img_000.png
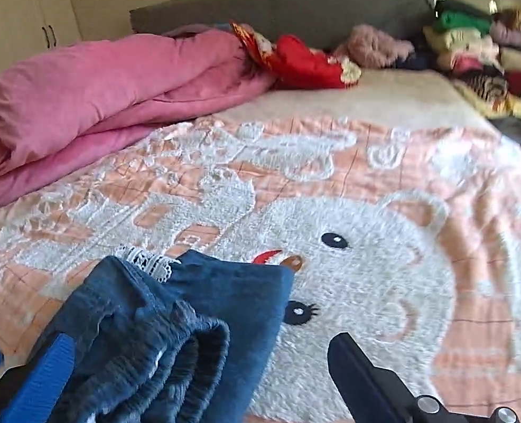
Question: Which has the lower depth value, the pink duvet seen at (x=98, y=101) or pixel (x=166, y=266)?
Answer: pixel (x=166, y=266)

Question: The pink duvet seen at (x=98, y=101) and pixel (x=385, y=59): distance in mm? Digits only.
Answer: 1399

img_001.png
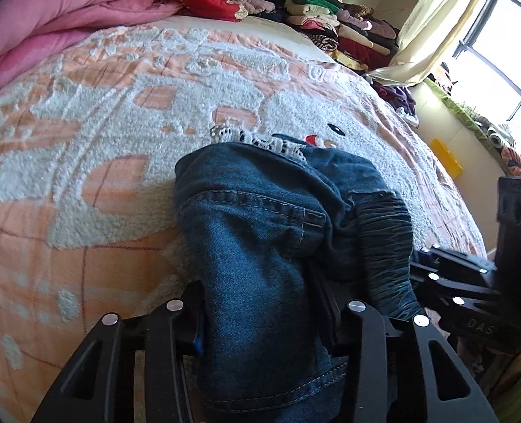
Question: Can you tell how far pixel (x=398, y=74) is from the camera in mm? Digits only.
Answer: 1211

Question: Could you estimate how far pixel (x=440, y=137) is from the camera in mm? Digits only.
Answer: 1233

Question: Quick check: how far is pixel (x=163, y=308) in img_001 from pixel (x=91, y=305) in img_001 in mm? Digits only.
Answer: 59

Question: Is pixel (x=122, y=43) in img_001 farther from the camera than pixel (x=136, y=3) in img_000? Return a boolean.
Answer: false

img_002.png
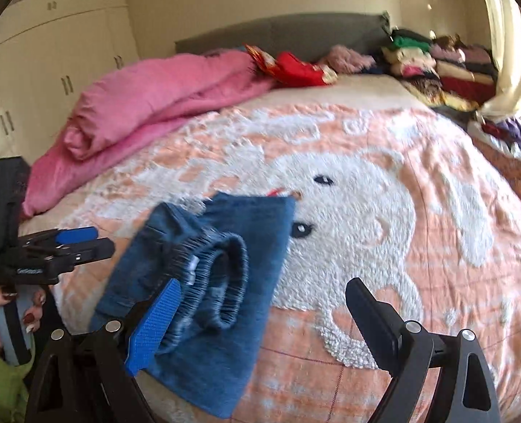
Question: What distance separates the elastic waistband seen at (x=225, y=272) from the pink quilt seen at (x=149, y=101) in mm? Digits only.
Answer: 596

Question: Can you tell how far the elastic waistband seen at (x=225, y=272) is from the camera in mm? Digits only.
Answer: 197

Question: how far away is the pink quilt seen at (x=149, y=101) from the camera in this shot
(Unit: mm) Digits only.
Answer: 545

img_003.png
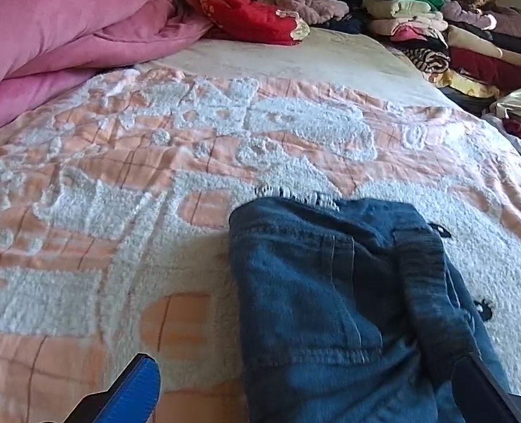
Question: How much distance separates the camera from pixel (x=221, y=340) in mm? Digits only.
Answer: 218

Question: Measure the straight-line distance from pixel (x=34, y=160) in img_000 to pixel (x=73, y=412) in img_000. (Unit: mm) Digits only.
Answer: 588

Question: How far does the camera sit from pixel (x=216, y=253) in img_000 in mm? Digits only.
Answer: 341

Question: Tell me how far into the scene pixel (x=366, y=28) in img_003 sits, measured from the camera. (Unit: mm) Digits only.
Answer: 1646

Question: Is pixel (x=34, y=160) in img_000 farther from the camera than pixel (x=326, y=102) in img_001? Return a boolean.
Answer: true

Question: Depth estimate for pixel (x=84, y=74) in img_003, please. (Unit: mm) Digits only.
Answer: 598

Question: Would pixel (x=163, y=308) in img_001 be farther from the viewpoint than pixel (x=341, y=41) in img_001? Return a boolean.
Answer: false

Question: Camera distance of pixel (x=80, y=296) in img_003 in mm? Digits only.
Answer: 232

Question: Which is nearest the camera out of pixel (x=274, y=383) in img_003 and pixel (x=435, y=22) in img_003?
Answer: pixel (x=274, y=383) in img_003

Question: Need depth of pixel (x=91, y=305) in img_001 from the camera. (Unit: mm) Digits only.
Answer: 87

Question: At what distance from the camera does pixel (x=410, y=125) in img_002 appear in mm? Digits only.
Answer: 451

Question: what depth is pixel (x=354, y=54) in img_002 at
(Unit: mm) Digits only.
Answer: 1279

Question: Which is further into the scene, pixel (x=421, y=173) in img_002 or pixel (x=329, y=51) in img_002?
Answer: pixel (x=329, y=51) in img_002

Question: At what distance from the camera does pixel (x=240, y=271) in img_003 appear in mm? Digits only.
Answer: 216

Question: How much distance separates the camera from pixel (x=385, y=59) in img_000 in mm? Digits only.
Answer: 1433

